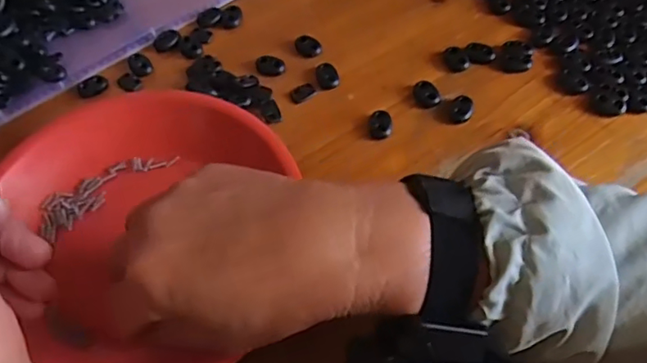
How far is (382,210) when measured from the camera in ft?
0.75

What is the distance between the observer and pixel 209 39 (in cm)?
42.6

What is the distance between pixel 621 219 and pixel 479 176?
0.06 meters

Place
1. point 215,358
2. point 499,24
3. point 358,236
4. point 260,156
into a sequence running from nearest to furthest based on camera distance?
point 358,236 < point 215,358 < point 260,156 < point 499,24

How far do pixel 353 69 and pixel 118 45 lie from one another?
0.589 ft

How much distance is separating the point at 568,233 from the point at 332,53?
23.7cm

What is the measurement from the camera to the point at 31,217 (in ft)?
1.12

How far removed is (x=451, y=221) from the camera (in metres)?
0.23

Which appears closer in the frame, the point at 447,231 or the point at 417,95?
the point at 447,231

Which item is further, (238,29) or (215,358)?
(238,29)

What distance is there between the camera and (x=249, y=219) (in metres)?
0.23

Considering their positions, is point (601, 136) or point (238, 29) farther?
point (238, 29)

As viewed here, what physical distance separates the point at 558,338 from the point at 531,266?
3.8 centimetres

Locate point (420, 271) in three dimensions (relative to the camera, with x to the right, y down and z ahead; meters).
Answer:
(0.039, 0.036, 0.221)

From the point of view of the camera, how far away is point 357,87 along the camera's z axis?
0.40 meters

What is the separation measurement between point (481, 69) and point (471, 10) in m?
0.06

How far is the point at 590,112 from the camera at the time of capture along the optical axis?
1.237 ft

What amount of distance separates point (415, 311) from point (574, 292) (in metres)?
0.06

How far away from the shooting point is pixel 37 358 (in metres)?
0.29

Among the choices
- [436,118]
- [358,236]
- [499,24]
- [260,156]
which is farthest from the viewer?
[499,24]

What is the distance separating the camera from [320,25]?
42.8 centimetres

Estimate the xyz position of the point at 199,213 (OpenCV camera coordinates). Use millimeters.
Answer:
(-51, 13, 229)

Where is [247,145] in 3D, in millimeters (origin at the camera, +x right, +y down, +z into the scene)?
(-47, -22, 346)
